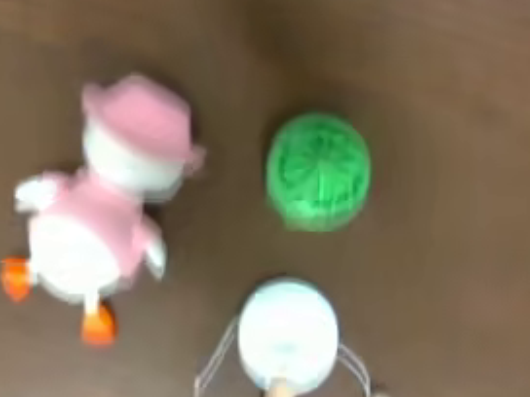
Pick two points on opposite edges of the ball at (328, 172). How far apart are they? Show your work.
True size ≈ 5.2 cm
Edges: (265, 172), (371, 172)
Apparent size = 371 − 265 = 106 px
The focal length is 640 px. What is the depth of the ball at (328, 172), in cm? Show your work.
Distance = focal length × true size ÷ apparent size = 640 × 5.2 ÷ 106 = 31.4 cm
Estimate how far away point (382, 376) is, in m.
0.324
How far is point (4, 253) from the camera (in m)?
0.325
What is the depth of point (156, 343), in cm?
32.2
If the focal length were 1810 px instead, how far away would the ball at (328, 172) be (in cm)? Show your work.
Distance = focal length × true size ÷ apparent size = 1810 × 5.2 ÷ 106 = 88.8 cm
